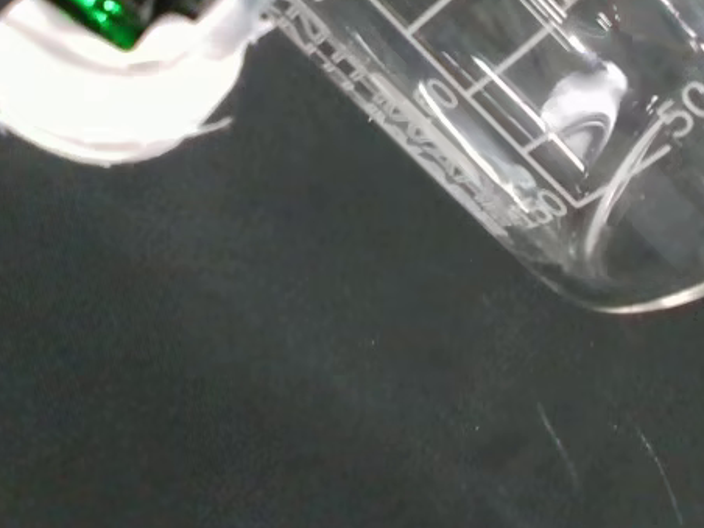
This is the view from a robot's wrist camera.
The spot at pixel (371, 284) has a depth from the camera of 26 centimetres.
Of the spot at pixel (474, 500) and the spot at pixel (59, 488), the more distant from the viewpoint is the spot at pixel (474, 500).
Between the spot at pixel (78, 432) and the spot at pixel (351, 287), the one that comes first in depth is the spot at pixel (78, 432).
The depth of the spot at pixel (214, 416) is 24 centimetres.
The z-distance from the camera to the spot at pixel (214, 267) is 25 centimetres.
